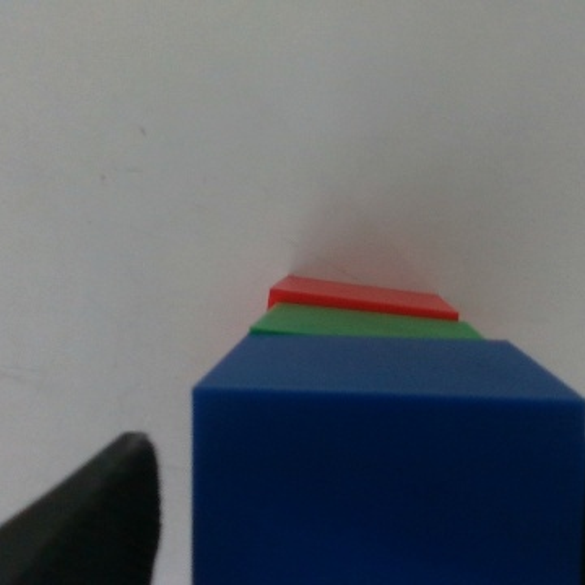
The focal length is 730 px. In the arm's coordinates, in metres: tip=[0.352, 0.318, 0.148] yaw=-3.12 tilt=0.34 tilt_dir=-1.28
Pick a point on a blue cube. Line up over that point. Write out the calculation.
Blue cube: pixel (385, 472)
Spot straight below the gripper: (366, 486)
Offset right in the image ≈ 0.004 m
Offset up in the image ≈ 0.008 m
Image right, in the arm's axes = (cos(yaw), sin(yaw)) = (cos(-3.12), sin(-3.12)) = (-1.000, -0.022)
Image up, in the arm's axes = (-sin(yaw), cos(yaw)) = (0.022, -1.000)
Move = offset right × image right + offset up × image up = 0.004 × (-1.000, -0.022) + 0.008 × (0.022, -1.000) = (-0.004, -0.008) m
Goal = tip + move = (0.352, 0.318) + (-0.004, -0.008) = (0.348, 0.310) m
Distance to move = √((-0.004)² + (-0.008)²) = 0.009 m
Already lined up (within 0.02 m)? 0.009 < 0.02, so yes
